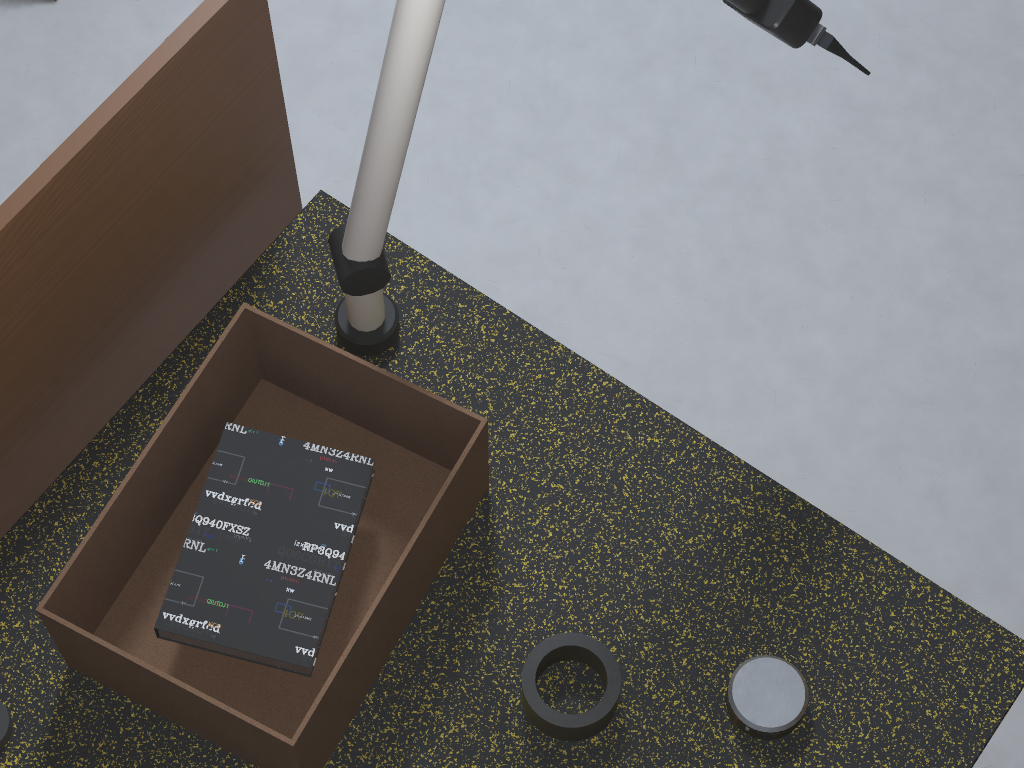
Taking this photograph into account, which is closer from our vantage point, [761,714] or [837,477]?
[761,714]

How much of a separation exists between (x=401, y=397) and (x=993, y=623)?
2.262 ft

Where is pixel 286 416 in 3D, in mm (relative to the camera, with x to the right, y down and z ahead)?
(-258, 37, 2312)

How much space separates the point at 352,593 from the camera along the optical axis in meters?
2.214

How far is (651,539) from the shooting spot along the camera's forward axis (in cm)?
224.7

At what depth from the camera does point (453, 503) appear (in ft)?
7.050

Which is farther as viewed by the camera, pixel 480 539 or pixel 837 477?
pixel 837 477

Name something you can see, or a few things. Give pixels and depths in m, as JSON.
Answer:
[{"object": "can", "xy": [766, 697], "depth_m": 2.128}]

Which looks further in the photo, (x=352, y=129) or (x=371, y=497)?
(x=352, y=129)

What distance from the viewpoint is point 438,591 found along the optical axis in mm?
2219

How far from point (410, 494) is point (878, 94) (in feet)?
4.552

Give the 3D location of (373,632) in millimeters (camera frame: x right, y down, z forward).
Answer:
(-142, 254, 2067)

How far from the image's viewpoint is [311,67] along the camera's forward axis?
3.320 meters

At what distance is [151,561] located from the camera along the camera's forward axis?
2230 mm

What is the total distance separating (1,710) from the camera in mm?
2136

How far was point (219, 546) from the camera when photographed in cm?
212.9

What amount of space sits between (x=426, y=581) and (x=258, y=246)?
21.62 inches

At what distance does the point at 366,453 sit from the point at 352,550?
119mm
